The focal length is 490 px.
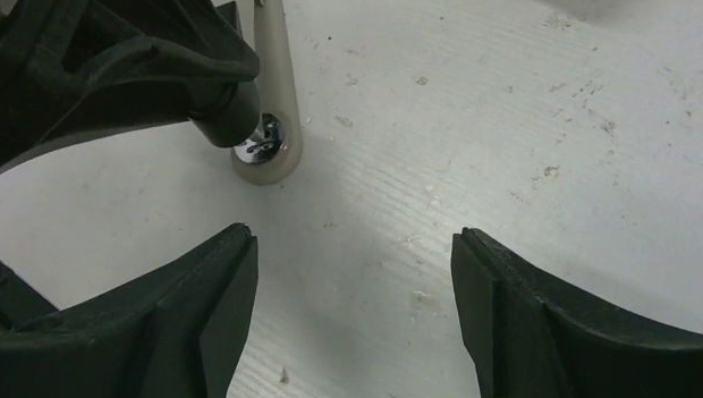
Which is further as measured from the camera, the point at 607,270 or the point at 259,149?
the point at 259,149

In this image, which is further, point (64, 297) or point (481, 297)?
point (64, 297)

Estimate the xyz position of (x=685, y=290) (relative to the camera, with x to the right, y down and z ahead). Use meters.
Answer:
(0.134, 0.037, 0.194)

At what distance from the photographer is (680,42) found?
0.732 ft

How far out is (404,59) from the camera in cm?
25.5

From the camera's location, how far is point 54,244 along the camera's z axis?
27.3 cm

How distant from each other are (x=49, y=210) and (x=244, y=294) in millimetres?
204

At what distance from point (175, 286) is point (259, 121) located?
0.157 metres

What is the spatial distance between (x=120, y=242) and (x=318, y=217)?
0.109 metres

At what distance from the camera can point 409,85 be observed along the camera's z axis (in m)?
0.250

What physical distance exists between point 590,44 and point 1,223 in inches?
13.17

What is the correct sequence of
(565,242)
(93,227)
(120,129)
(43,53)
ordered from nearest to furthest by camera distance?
(43,53), (120,129), (565,242), (93,227)

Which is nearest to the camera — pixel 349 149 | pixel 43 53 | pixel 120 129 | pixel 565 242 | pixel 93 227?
pixel 43 53

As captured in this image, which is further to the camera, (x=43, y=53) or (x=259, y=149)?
(x=259, y=149)

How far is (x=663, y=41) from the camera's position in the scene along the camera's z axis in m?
0.225

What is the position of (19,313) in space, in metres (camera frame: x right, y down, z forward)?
(-0.183, 0.063, 0.276)

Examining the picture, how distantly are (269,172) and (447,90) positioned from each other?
0.099 m

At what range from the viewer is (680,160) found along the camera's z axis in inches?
8.21

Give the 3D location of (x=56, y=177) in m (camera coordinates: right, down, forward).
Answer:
(-0.171, -0.013, 0.287)

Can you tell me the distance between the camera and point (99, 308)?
0.084 m

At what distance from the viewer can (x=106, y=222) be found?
10.60 inches

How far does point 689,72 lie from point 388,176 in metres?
0.147

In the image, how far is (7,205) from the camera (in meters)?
0.289
